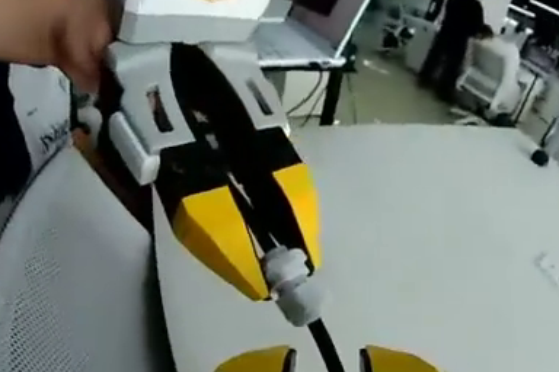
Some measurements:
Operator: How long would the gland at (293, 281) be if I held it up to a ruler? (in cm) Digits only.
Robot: 3.3
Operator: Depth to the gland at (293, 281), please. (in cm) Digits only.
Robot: 11.7
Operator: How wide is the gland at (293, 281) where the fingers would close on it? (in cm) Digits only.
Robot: 1.8
